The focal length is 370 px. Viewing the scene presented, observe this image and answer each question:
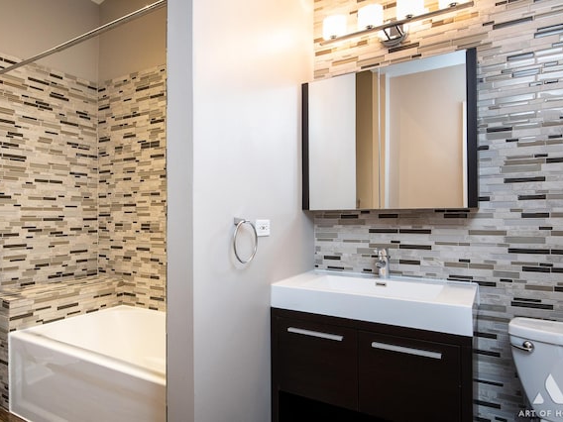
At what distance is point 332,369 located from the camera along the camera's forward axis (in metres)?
1.70

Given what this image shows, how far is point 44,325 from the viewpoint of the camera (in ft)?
7.69

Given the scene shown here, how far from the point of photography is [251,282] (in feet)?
5.72

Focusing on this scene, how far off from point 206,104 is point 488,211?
4.71ft

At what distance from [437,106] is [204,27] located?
118cm

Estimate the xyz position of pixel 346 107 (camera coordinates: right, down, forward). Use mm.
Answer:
(371, -594, 2147)

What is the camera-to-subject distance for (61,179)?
283 cm

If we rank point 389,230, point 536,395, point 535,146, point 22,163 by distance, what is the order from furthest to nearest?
point 22,163, point 389,230, point 535,146, point 536,395

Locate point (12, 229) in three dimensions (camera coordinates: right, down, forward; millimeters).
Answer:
(-1855, 126, 2528)

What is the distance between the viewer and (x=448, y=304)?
1492 millimetres

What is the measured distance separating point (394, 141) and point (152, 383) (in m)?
1.67

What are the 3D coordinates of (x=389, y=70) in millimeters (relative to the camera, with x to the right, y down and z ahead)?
(578, -756, 2023)

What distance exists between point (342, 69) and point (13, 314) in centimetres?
249

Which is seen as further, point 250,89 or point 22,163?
point 22,163

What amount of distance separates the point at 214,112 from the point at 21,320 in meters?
1.85

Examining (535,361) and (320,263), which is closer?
(535,361)

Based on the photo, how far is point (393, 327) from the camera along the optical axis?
1590 mm

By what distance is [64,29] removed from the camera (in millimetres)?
2893

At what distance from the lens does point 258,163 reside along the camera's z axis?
181 cm

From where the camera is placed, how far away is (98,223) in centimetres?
307

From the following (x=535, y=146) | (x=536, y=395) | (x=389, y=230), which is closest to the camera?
(x=536, y=395)

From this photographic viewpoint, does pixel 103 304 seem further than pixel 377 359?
Yes

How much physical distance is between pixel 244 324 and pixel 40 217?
76.5 inches
